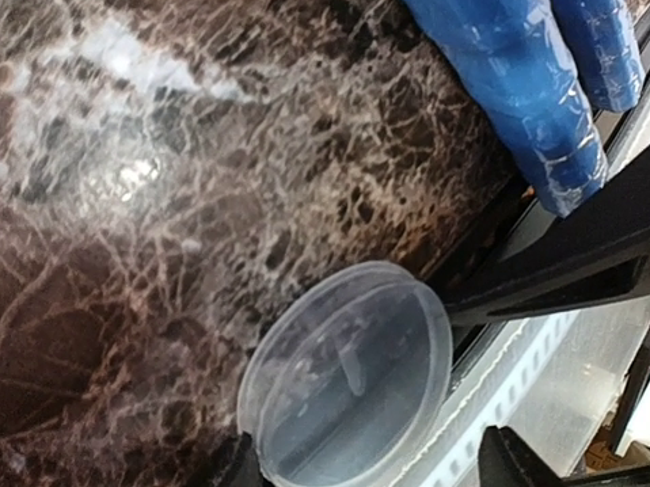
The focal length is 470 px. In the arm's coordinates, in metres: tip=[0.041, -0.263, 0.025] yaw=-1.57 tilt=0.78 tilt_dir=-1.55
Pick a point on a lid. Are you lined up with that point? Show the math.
Lid: at (342, 388)
Where the gripper would land if lowered straight down: (326, 418)
Offset right in the picture ≈ 0.006 m
Offset up in the picture ≈ 0.006 m
Picture right, in the arm's axes = (cos(yaw), sin(yaw)) = (cos(-1.57), sin(-1.57)) = (0.001, -1.000)
Picture up, in the arm's axes = (-sin(yaw), cos(yaw)) = (1.000, 0.001)
Move = offset right * picture right + offset up * picture up = 0.006 * (0.001, -1.000) + 0.006 * (1.000, 0.001) = (0.006, -0.006) m
New position = tip + move = (0.041, -0.263) + (0.006, -0.006) = (0.047, -0.269) m
Length of the move = sqrt(0.006^2 + (-0.006)^2) = 0.008 m
Lined up (within 0.02 m)? 0.008 < 0.02, so yes
